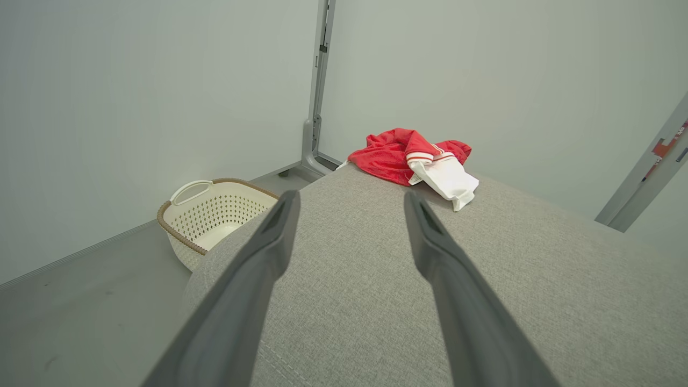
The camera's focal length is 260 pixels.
Seen from the camera, of the garment @ column 400, row 156 and the basket @ column 212, row 212 the further one is the basket.
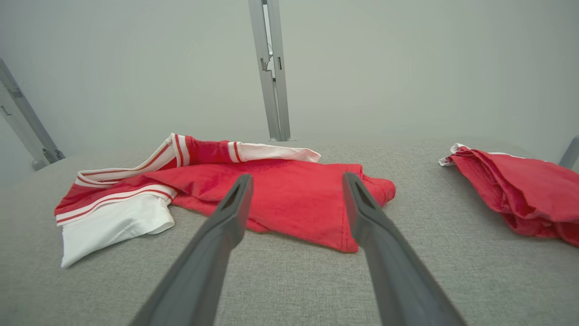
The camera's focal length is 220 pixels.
Seen from the camera, of the spot at column 394, row 59 and the garment @ column 289, row 194 the further one is the spot at column 394, row 59.
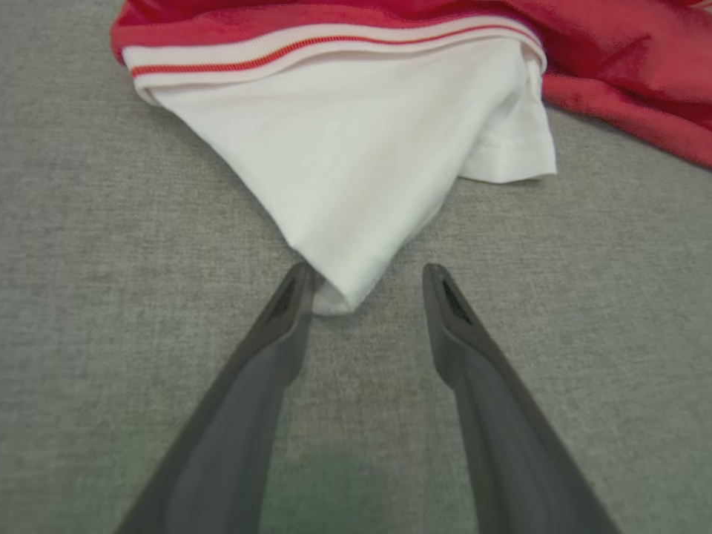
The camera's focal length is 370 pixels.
Seen from the camera, of the spot at column 495, row 178 and the white sleeve @ column 359, row 147 the further one is the spot at column 495, row 178.
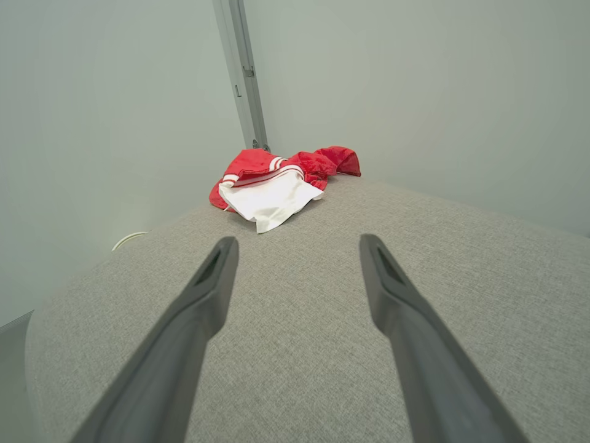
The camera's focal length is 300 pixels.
Seen from the camera, of the garment @ column 275, row 181 and the spot at column 225, row 144 the further one is the spot at column 225, row 144.
